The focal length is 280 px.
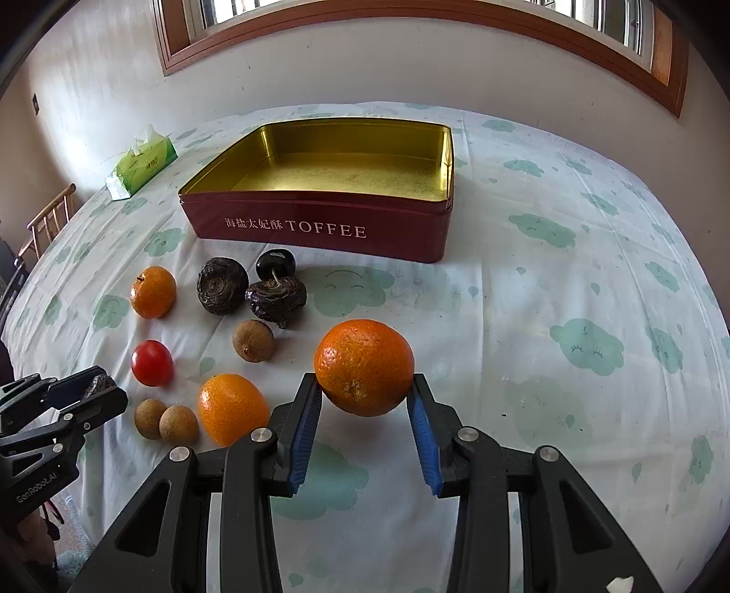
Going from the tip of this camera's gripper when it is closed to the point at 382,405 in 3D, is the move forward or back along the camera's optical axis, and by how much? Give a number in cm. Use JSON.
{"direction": "back", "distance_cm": 2.4}

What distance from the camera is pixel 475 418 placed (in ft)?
0.432

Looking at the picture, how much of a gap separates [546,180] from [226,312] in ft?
1.252

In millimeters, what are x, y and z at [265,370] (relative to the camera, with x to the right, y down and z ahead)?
(-57, 35, 155)

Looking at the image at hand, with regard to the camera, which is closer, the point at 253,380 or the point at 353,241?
the point at 253,380

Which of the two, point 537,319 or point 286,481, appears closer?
point 286,481

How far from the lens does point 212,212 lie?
0.202m

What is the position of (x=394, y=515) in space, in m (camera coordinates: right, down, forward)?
(0.014, 0.097, 0.107)

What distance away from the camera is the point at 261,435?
77mm

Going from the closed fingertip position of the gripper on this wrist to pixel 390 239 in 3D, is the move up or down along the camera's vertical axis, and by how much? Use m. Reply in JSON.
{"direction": "up", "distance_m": 0.084}

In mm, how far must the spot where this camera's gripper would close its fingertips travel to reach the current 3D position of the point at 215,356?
102

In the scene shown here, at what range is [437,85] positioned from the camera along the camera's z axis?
0.478 metres

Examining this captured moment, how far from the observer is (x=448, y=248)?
205 millimetres

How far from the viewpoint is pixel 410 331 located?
165mm

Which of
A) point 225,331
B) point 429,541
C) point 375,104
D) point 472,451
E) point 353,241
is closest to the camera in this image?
point 472,451

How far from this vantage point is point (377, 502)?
0.111 metres

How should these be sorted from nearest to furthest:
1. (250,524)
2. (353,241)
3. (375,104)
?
(250,524), (353,241), (375,104)

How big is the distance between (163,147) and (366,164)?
410 mm

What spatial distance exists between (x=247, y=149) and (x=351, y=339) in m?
0.300

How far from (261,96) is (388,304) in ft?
2.584

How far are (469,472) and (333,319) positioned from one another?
4.92 inches

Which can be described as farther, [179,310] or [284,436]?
[179,310]

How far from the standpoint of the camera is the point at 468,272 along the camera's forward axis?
19.0 cm

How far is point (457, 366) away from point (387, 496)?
8.0 cm

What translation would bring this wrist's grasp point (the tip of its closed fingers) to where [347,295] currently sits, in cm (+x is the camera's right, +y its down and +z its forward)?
(-1.2, -4.6, 5.4)

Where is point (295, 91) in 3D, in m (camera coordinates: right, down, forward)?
(-0.181, -0.580, 0.564)

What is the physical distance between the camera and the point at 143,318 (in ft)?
0.595
